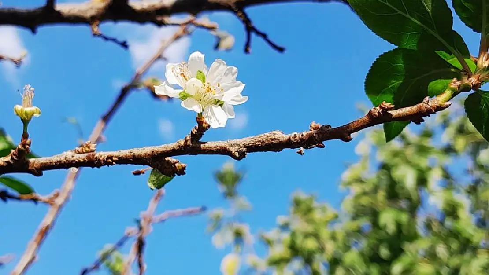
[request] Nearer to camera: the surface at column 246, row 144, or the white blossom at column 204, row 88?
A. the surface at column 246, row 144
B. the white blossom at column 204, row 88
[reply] A
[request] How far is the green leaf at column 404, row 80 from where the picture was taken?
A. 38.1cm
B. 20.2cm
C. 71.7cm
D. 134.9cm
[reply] B
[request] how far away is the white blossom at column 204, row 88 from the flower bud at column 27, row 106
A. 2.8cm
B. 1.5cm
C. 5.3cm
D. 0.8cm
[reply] C
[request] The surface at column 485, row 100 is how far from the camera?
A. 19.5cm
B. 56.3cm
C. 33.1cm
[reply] A
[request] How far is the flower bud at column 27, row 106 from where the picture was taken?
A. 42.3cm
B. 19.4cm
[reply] B
